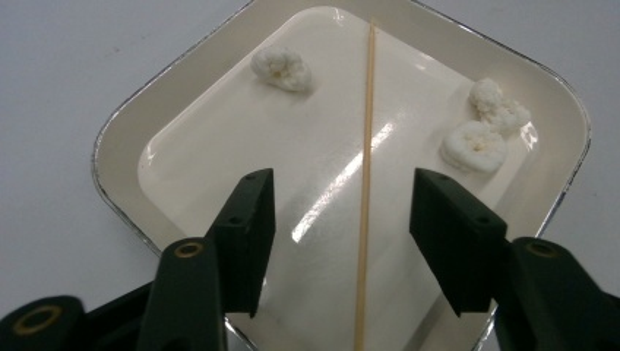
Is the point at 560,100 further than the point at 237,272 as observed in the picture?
Yes

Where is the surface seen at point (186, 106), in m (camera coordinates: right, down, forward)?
(-0.056, -0.032, 0.144)

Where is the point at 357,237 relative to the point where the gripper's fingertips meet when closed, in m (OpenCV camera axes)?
(0.008, 0.016, 0.007)

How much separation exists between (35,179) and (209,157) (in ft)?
0.25

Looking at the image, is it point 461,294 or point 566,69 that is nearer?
point 461,294

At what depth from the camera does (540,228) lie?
99 mm

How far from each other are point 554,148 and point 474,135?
3.4cm

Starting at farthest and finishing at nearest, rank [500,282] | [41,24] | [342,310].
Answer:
[41,24], [342,310], [500,282]

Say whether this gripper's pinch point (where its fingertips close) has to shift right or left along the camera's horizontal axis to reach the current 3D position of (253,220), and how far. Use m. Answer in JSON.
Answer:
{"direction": "left", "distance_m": 0.022}

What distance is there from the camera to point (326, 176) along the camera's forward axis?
0.13m

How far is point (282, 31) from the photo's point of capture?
6.37 inches

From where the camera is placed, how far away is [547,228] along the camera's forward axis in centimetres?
12.2

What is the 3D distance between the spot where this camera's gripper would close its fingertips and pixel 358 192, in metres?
0.02

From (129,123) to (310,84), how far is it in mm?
80

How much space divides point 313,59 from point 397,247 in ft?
0.32

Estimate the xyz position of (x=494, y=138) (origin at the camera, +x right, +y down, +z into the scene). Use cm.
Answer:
(7.3, -1.5, 12.4)

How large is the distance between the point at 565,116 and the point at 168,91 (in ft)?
0.54

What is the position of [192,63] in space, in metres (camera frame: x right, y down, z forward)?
(-0.052, -0.049, 0.138)

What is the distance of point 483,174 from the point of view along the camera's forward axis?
0.13 meters

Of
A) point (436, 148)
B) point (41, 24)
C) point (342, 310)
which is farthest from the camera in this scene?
point (41, 24)

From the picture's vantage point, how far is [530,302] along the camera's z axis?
53 millimetres

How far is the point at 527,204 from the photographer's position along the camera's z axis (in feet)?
0.40

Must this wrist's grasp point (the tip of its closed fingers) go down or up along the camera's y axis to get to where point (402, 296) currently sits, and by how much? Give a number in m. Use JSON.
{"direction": "down", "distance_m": 0.035}

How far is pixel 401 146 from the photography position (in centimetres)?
13.5

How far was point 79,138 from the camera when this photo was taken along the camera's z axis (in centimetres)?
14.3

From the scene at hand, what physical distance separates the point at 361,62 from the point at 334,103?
0.03 metres

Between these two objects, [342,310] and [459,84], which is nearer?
[342,310]
